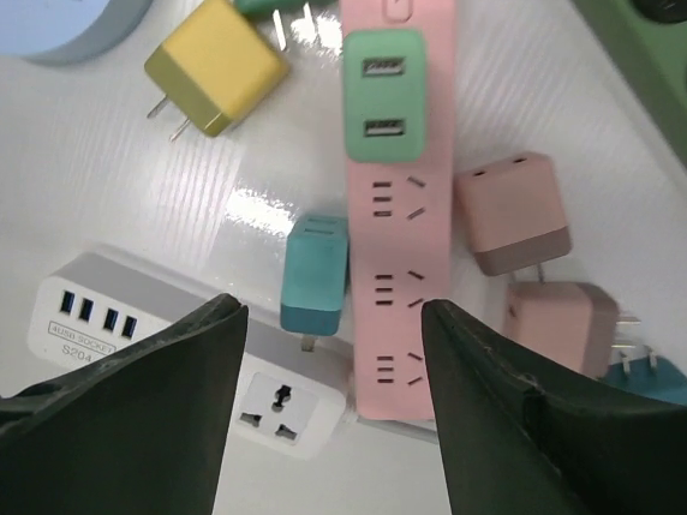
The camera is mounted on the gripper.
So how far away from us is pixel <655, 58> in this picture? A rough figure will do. Approximately 177 mm
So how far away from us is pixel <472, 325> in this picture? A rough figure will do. Approximately 111 mm
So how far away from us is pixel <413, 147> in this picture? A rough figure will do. Approximately 148 mm
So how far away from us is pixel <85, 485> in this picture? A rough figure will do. Approximately 61 mm
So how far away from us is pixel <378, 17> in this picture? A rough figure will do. Approximately 177 mm
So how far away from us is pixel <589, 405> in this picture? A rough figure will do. Approximately 64 mm
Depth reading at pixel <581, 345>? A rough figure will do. Approximately 221 mm
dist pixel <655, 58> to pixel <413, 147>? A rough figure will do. Approximately 109 mm
